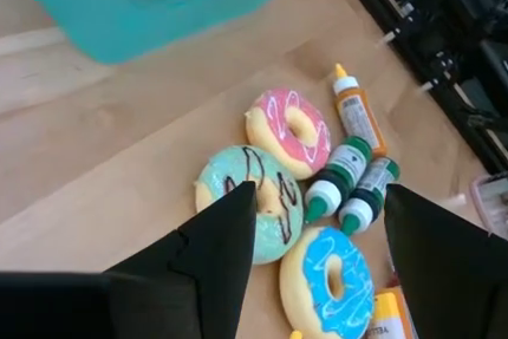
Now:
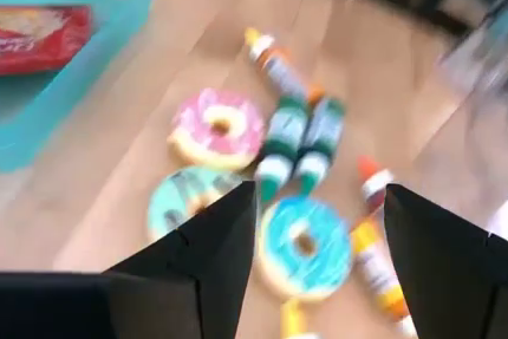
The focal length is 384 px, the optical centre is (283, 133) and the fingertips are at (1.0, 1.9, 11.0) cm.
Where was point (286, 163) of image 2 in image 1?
[338, 196]
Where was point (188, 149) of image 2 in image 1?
[262, 131]
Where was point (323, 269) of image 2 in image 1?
[342, 318]
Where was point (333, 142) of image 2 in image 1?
[382, 199]
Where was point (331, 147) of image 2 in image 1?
[381, 202]
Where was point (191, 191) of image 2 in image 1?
[256, 171]
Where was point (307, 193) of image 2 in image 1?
[349, 234]
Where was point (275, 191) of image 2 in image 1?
[322, 216]
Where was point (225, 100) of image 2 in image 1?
[305, 109]
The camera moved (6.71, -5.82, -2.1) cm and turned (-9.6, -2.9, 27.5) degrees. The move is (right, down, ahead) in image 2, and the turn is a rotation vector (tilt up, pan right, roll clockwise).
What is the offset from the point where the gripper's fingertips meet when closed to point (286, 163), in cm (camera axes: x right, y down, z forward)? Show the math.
Match in image 1: (338, 196)
Lens distortion: small
With the camera's turn undone = (338, 196) rotated by (9.6, 2.9, -27.5) degrees = (365, 97)
Parallax in x = 365 - 286 = 79 px
Pixels from centre = 365 - 283 = 82 px
Depth = (focal length × move right - pixels from centre × move ahead) / parallax = (384 × 6.71 - 82 × (-2.1)) / 79 = (2576.64 - (-172.2)) / 79 = 2748.84 / 79 = 34.8 cm
Right of the camera = (x - centre x) × depth / focal length = (286 - 283) × 34.8 / 384 = 0.3 cm
Down from the camera = (y - centre y) × depth / focal length = (163 - 133) × 34.8 / 384 = 2.7 cm
Offset = (right, down, depth) - fingertips = (0.3, 2.7, 34.8) - (1.0, 1.9, 11.0) = (-0.7, 0.8, 23.8) cm
If I closed now, would that point be between the fingertips? no
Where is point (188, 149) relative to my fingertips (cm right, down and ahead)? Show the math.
Match in image 1: (262, 131)
Lens distortion: small
With the camera's turn undone = (262, 131) rotated by (9.6, 2.9, -27.5) degrees = (267, 74)
Parallax in x = 267 - 188 = 79 px
Pixels from centre = 267 - 283 = -16 px
Depth = (focal length × move right - pixels from centre × move ahead) / parallax = (384 × 6.71 - (-16) × (-2.1)) / 79 = (2576.64 - 33.6) / 79 = 2543.04 / 79 = 32.2 cm
Right of the camera = (x - centre x) × depth / focal length = (188 - 283) × 32.2 / 384 = -8.0 cm
Down from the camera = (y - centre y) × depth / focal length = (149 - 133) × 32.2 / 384 = 1.3 cm
Offset = (right, down, depth) - fingertips = (-8.0, 1.3, 32.2) - (1.0, 1.9, 11.0) = (-9.0, -0.6, 21.2) cm
If I closed now, would that point be between the fingertips? no
